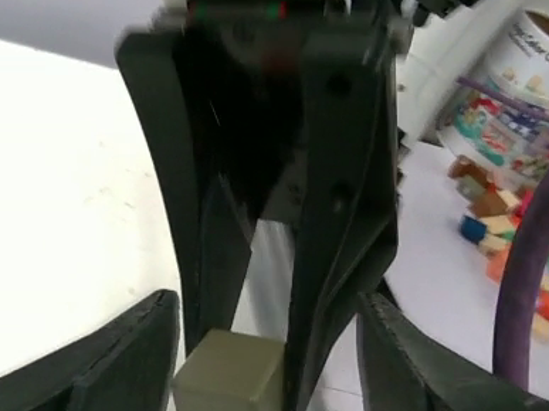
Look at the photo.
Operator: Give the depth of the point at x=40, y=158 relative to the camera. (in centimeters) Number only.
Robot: 51.2
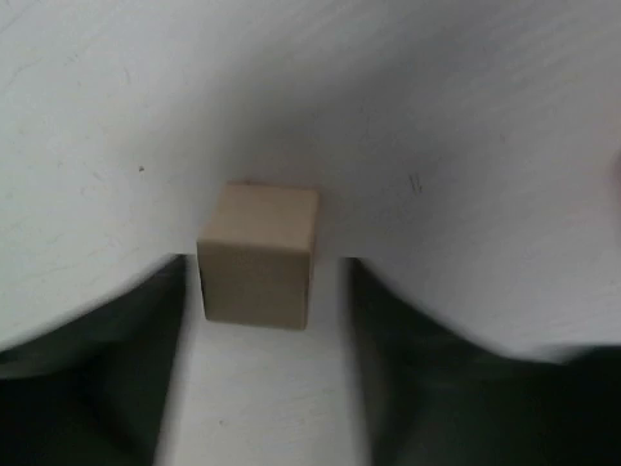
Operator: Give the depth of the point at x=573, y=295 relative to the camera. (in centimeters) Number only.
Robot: 16.5
